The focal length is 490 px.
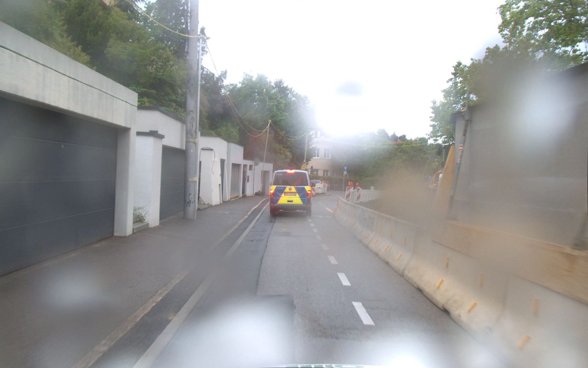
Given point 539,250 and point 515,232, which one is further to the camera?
point 515,232

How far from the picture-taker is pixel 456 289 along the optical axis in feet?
19.9

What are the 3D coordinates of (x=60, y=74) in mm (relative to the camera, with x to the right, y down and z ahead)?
(-3578, -1512, 7420)

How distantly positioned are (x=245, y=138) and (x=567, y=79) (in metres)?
37.4

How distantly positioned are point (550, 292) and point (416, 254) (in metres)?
4.16

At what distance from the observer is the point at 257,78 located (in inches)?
1997

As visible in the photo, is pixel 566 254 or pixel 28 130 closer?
pixel 566 254

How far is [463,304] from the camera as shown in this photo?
18.3 ft

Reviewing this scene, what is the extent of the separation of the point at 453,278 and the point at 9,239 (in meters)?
5.99

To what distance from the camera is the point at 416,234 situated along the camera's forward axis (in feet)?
27.4

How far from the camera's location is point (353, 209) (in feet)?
54.5

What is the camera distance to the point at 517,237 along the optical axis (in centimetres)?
472

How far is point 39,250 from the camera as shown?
7.66 m

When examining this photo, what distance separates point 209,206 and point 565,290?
761 inches

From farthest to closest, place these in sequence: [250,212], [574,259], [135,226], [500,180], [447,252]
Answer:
1. [250,212]
2. [135,226]
3. [447,252]
4. [500,180]
5. [574,259]

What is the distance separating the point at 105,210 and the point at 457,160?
280 inches

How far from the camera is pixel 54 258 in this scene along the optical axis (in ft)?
26.3

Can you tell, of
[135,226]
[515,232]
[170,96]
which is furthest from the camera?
[170,96]

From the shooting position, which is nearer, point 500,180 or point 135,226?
point 500,180

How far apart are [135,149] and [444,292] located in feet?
25.3

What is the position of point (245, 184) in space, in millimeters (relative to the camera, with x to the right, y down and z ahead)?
(-4045, 277, 37538)

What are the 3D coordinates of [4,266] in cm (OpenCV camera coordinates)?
(-401, 110, 672)

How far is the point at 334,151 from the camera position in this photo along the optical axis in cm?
7495
